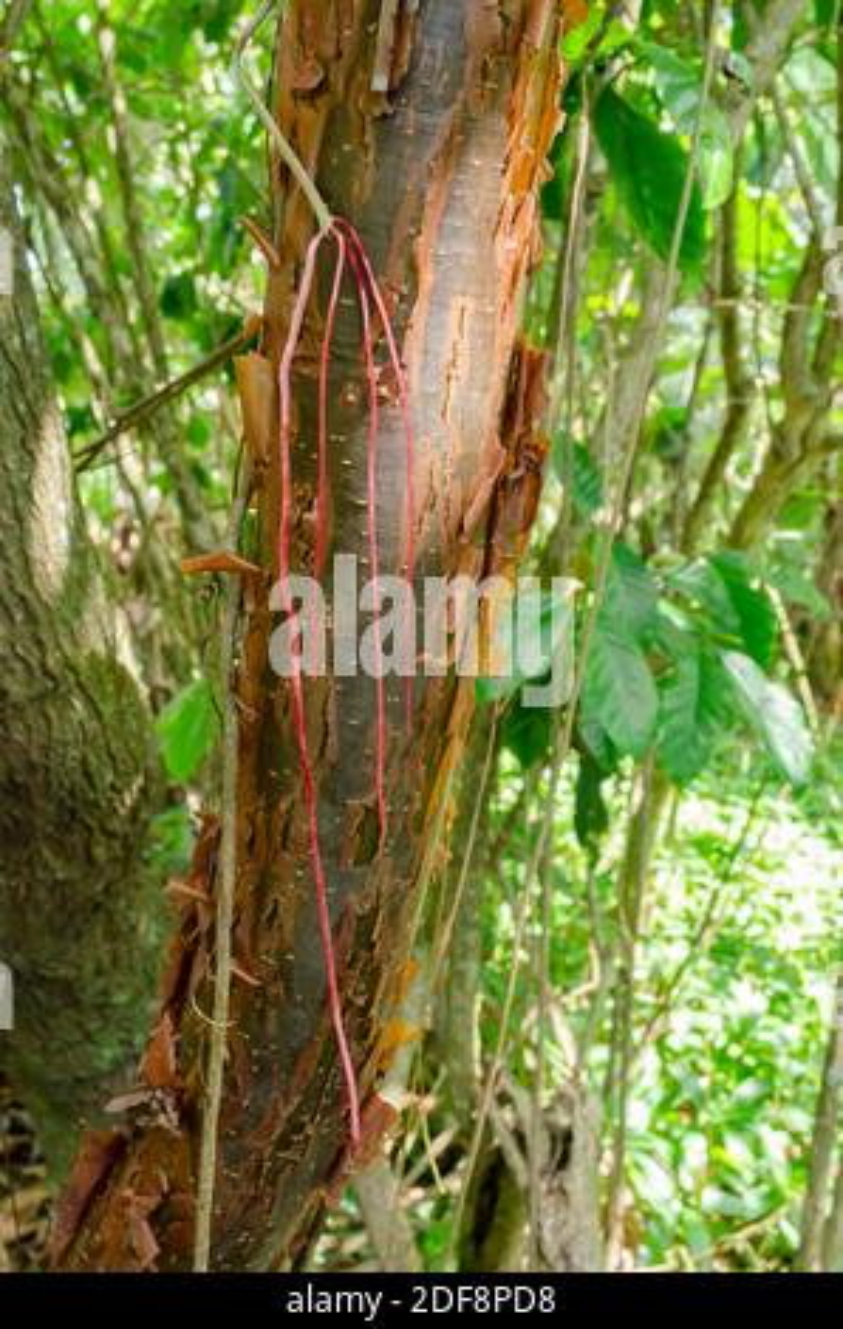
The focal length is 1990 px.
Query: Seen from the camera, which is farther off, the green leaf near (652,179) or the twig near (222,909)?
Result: The green leaf is farther.
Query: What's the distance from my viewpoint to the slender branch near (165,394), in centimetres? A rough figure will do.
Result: 142 cm, roughly.
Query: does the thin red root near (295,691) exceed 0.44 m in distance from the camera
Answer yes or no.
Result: yes
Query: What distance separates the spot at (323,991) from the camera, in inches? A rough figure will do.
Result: It's roughly 41 in from the lens.
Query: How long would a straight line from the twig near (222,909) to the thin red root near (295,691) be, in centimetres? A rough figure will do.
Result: That's roughly 11 cm.
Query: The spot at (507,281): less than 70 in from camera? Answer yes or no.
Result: yes
